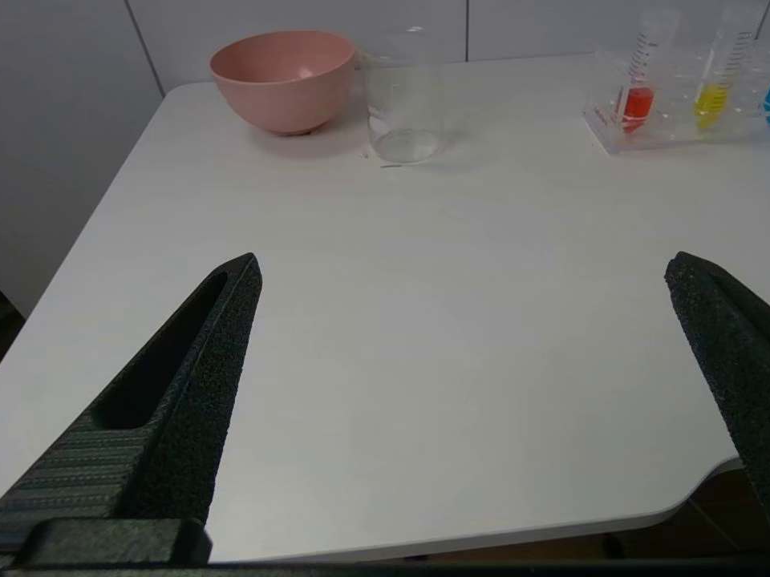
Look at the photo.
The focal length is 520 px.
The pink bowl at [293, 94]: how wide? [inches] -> 5.1 in.
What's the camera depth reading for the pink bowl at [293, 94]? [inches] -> 19.3 in.
